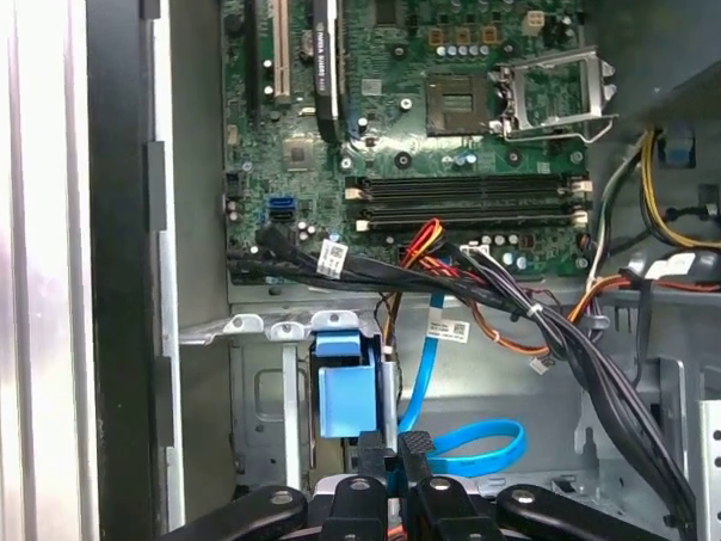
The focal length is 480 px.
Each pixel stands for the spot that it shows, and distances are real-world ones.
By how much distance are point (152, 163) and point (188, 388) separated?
12.4cm

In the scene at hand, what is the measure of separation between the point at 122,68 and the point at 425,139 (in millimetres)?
204

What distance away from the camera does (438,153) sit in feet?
1.055

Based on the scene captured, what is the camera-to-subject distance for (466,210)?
0.311m

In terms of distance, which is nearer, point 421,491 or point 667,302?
point 421,491

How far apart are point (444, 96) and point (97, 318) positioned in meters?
0.257

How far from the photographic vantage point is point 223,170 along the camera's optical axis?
12.52 inches

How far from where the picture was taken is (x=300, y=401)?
0.600 feet

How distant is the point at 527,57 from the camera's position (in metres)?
0.321

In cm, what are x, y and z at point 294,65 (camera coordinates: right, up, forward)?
(-4.5, 13.8, 31.9)

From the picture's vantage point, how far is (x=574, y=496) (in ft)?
1.042

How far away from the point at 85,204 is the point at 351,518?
324mm

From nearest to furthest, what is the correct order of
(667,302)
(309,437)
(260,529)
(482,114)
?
(260,529), (309,437), (667,302), (482,114)

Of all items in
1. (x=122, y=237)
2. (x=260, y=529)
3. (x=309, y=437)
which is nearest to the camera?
(x=260, y=529)

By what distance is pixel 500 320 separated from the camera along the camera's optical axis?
13.06 inches

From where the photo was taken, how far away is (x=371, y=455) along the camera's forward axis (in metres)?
0.145

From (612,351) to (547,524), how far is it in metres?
0.214

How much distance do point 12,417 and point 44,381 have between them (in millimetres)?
34

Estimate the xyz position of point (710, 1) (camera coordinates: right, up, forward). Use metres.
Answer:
(0.162, 0.124, 0.217)

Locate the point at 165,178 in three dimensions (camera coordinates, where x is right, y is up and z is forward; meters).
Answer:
(-0.069, 0.033, 0.167)

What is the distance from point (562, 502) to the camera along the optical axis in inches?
4.13

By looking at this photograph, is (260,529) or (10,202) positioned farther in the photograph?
(10,202)

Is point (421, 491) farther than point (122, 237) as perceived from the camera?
No
